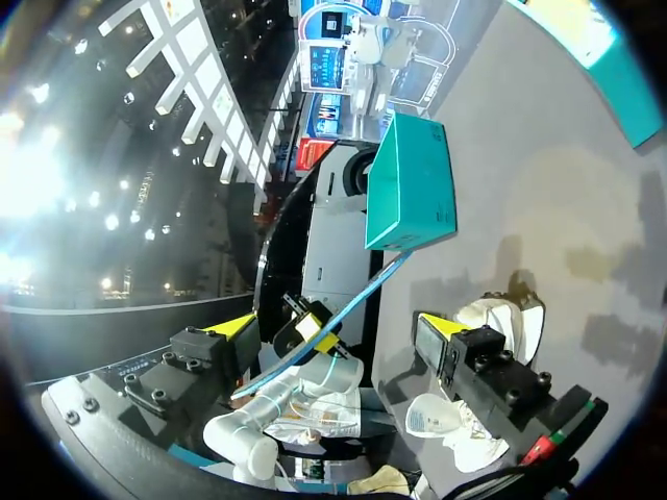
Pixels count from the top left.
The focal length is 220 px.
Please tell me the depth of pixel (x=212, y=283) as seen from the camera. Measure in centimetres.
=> 500.0
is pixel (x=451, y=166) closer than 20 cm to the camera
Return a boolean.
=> False
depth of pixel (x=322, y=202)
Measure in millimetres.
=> 2801
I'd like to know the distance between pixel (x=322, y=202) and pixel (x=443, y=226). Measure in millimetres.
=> 2447
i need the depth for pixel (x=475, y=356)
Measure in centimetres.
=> 6.1
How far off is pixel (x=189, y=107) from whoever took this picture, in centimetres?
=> 326.9
